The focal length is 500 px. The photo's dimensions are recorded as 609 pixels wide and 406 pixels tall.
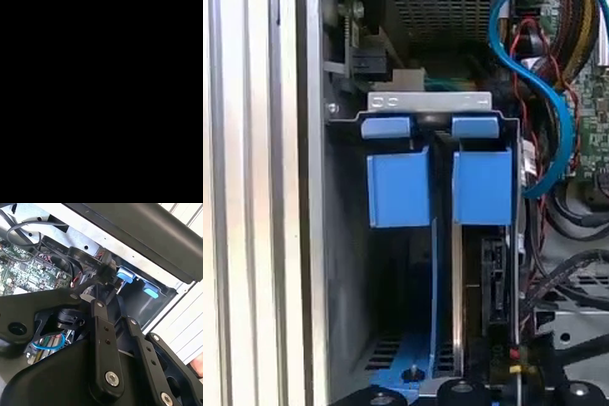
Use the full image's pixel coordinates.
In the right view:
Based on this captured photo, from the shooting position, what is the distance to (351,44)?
19.6cm

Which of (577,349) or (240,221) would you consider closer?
(577,349)

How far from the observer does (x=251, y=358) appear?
0.351 meters

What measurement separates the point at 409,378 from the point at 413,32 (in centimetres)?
17.7

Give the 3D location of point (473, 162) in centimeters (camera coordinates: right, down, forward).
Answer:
(2.4, -1.4, 17.6)

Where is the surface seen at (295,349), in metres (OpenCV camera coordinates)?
(-0.074, 0.100, 0.348)

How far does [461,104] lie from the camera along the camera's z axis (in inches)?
6.92

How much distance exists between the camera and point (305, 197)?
0.566 feet

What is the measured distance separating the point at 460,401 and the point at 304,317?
0.085m

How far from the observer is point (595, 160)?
302mm

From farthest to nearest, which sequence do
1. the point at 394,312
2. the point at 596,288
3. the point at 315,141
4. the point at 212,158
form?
the point at 212,158, the point at 394,312, the point at 596,288, the point at 315,141

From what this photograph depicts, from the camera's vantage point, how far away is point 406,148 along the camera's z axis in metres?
0.183

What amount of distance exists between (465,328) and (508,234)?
39 millimetres

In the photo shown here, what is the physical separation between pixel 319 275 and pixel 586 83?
21.4 centimetres

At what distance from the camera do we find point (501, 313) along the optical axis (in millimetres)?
184

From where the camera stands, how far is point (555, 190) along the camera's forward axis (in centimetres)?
30.6

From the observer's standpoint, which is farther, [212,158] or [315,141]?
[212,158]

